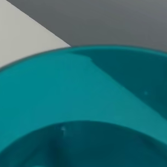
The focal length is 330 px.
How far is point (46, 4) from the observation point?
49.7 centimetres

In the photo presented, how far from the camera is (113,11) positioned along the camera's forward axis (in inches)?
17.67

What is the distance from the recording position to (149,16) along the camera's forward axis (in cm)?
42.6

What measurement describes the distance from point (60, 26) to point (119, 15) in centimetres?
10.0

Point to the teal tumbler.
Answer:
(79, 119)

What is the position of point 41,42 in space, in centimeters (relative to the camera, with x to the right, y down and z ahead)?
(-4.1, -4.0, 33.4)

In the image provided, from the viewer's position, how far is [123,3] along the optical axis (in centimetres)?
43.8

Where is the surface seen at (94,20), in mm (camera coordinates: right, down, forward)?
(15, -89, 470)

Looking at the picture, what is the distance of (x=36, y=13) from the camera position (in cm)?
51.5

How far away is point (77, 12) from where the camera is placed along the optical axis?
478 millimetres

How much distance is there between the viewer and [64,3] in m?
0.481

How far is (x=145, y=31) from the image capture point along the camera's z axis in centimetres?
43.7

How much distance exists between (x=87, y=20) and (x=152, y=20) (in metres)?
0.096
